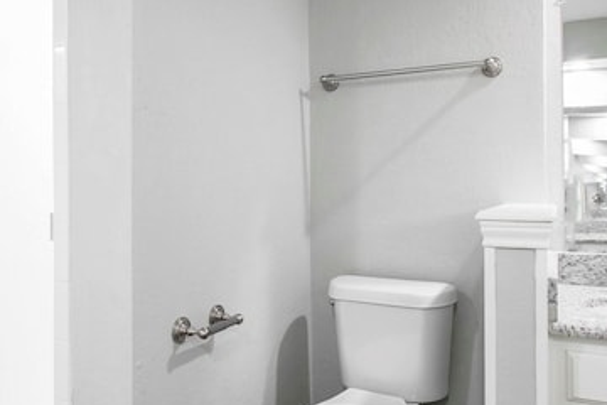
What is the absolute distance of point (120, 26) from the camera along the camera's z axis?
116 cm

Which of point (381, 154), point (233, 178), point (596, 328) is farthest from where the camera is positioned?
point (381, 154)

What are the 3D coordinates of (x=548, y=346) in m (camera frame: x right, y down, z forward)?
(0.64, 0.37, 1.28)

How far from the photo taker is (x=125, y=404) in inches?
46.8

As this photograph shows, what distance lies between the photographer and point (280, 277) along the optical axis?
1816 millimetres

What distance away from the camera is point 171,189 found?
1283 mm

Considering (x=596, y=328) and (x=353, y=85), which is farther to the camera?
(x=353, y=85)

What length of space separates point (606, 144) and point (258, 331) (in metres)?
1.37

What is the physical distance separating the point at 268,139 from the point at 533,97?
92 centimetres

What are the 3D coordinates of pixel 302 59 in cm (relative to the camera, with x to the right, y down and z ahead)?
(0, -58, 195)

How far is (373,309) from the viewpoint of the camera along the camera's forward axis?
5.50 feet

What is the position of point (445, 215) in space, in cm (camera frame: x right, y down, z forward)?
(53, 4, 178)

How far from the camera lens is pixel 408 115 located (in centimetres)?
183

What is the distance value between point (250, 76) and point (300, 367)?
1.14 metres

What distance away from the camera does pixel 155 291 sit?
4.09 ft

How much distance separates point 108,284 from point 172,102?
19.3 inches

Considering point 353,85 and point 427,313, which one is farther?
point 353,85

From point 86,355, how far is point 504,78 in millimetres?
1550

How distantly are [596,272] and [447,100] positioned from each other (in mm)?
785

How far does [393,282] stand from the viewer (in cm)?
173

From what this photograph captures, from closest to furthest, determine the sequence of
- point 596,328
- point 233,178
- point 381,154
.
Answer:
point 596,328 → point 233,178 → point 381,154

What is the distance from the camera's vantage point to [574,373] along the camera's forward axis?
49.7 inches

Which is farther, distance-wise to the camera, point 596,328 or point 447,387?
point 447,387
